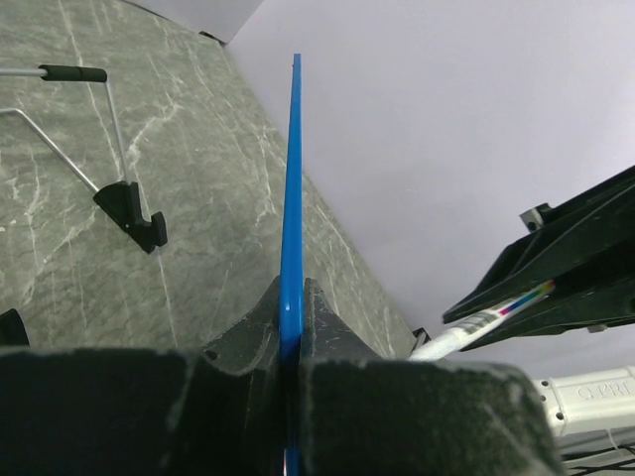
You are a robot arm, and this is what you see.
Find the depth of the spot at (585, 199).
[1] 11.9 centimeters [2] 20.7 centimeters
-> 2
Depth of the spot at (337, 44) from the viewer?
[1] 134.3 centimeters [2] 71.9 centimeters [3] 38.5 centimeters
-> 2
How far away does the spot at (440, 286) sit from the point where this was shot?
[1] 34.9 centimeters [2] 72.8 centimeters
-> 2
